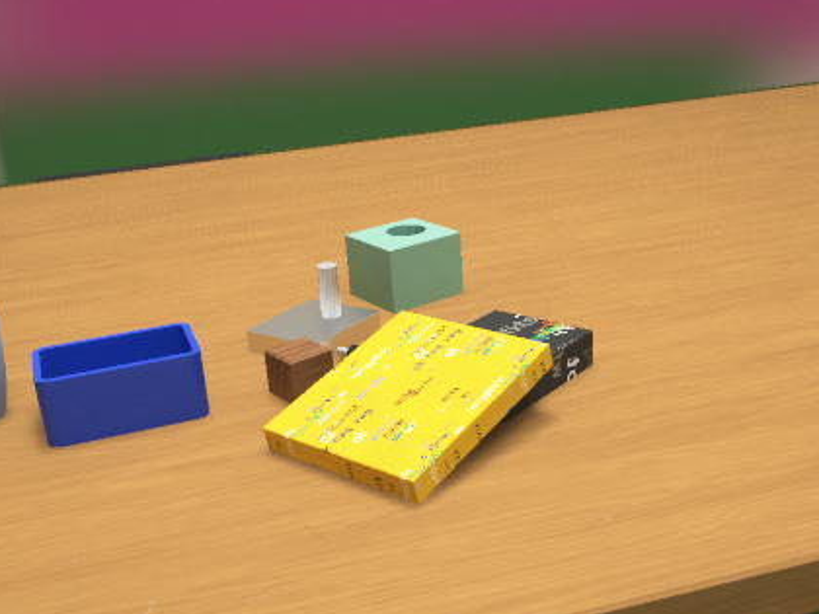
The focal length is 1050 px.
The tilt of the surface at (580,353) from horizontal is 89°.
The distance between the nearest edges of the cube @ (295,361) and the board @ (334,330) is 1.9cm.
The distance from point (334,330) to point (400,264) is 8.3cm.
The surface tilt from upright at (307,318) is 90°.
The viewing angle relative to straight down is 70°.
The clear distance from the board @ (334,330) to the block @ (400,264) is 3.1cm.
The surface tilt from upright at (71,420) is 0°.
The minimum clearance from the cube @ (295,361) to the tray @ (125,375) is 3.7cm.
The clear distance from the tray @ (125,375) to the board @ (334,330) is 5.4cm.
